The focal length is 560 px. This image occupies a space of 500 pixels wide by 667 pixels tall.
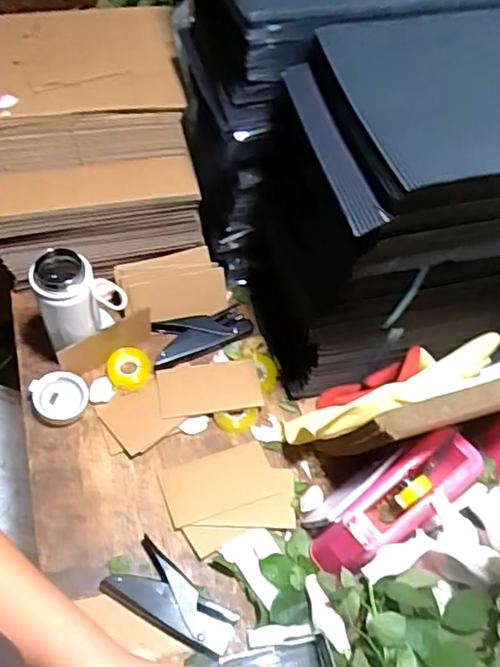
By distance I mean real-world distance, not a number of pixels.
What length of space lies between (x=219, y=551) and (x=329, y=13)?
569 millimetres

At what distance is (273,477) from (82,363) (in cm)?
30.6

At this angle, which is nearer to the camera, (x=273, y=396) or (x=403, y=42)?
(x=403, y=42)

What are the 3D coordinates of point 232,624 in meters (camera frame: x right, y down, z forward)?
(-0.020, 0.323, 0.592)

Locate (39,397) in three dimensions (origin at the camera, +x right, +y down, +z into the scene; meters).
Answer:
(-0.280, 0.087, 0.722)

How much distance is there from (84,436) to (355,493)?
1.163 ft

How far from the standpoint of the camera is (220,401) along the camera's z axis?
751 mm

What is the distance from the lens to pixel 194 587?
60.9cm

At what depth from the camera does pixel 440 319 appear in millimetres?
696

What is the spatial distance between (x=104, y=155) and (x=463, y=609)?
71.2cm

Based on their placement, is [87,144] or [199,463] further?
[87,144]

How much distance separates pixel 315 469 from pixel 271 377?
0.147 metres

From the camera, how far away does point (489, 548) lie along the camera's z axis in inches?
21.82

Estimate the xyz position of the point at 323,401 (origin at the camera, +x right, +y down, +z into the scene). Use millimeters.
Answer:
(99, 96, 769)

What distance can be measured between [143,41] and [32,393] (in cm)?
53.4

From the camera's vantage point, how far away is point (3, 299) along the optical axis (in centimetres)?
196.5

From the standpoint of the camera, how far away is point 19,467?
3.776 ft

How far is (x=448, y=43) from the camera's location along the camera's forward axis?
57.4 cm

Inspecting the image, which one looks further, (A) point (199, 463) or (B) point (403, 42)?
(A) point (199, 463)

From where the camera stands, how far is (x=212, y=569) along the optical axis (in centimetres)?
63.6

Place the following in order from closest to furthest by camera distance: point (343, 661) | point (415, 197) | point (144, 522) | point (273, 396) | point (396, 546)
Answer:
point (415, 197), point (343, 661), point (396, 546), point (144, 522), point (273, 396)

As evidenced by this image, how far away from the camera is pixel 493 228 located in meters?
0.529

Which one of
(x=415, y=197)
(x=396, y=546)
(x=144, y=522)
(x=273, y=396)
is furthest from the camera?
(x=273, y=396)
